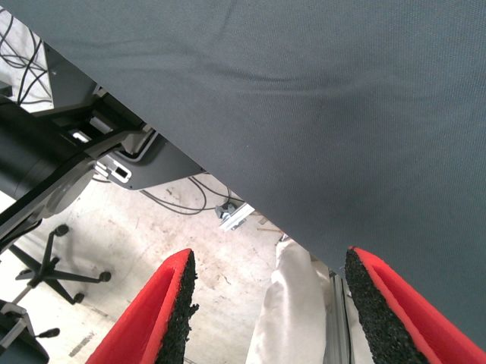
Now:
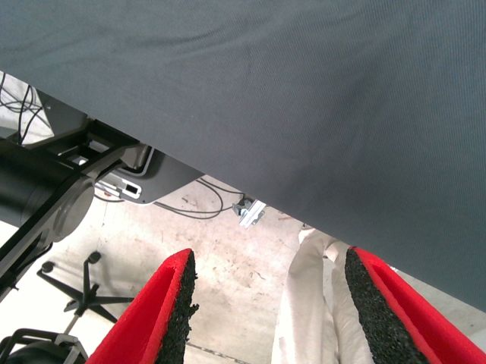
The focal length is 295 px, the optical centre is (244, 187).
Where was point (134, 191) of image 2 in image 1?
[124, 175]
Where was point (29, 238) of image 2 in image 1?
[25, 213]
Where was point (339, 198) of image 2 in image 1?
[360, 247]
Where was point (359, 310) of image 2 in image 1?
on the gripper
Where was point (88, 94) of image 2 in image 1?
[151, 102]
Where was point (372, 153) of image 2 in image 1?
[403, 216]
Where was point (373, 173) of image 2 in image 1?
[398, 232]
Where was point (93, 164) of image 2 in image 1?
[96, 145]
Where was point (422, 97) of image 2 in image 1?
[462, 179]
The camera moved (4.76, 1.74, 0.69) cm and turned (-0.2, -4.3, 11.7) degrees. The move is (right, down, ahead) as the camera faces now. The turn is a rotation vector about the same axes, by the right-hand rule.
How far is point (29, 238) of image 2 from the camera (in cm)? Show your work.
Same point in image 1: (25, 213)
Lens distortion: small
Without the rotation = (25, 213) rotated by (0.2, 4.3, -11.7) degrees = (67, 250)
Disparity in x = 67 − 29 = 38 px
Pixels from centre = 67 − 244 = -177 px
Depth = (focal length × move right − pixels from centre × move ahead) ÷ disparity = (295 × 4.76 − (-177) × 0.69) ÷ 38 = (1404.2 − (-122.13)) ÷ 38 = 1526.33 ÷ 38 = 40.2 cm
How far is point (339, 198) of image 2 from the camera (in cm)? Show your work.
Same point in image 1: (360, 247)
Lens distortion: small
Without the rotation = (360, 247) rotated by (0.2, 4.3, -11.7) degrees = (396, 220)
Disparity in x = 396 − 339 = 57 px
Pixels from centre = 396 − 244 = 152 px
Depth = (focal length × move right − pixels from centre × move ahead) ÷ disparity = (295 × 4.76 − 152 × 0.69) ÷ 57 = (1404.2 − 104.88) ÷ 57 = 1299.32 ÷ 57 = 22.8 cm
